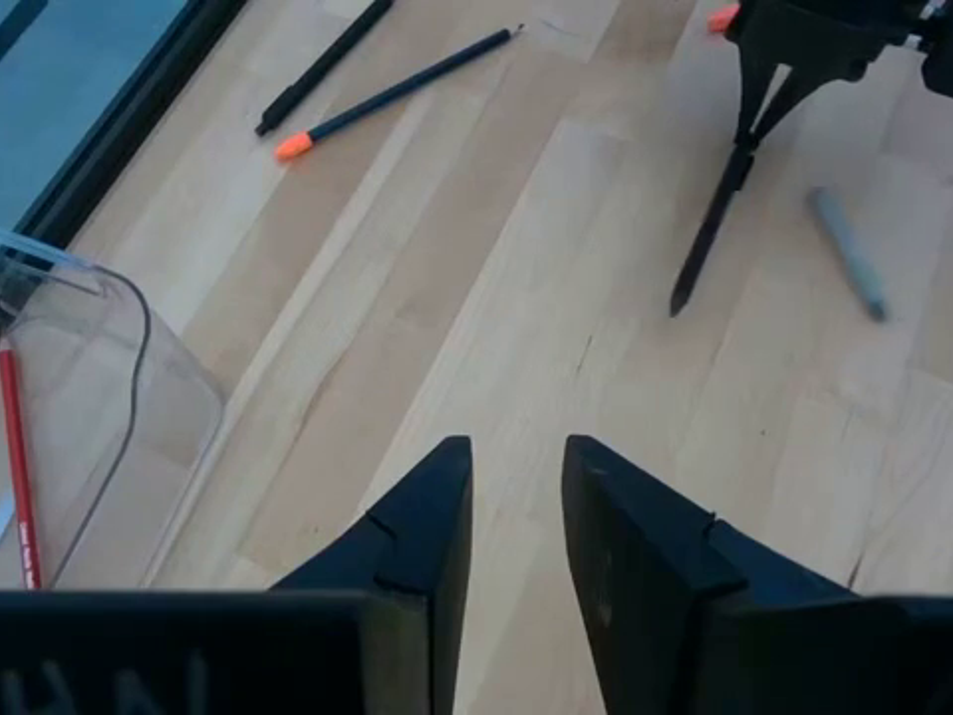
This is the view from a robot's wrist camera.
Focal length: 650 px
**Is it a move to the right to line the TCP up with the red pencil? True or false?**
false

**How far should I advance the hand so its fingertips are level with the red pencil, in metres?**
0.214m

